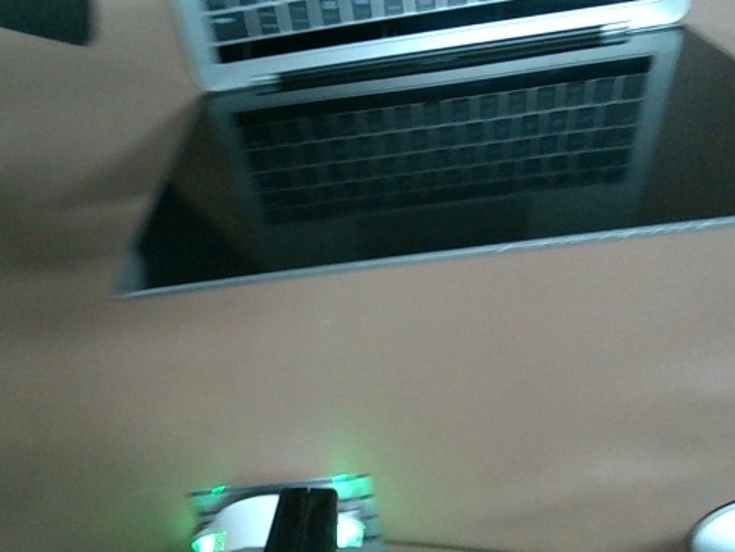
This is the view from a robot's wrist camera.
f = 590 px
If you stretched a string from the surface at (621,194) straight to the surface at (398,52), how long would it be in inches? 7.6
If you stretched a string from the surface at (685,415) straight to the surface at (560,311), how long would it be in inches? 7.7
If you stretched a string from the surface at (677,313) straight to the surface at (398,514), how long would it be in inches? 14.1
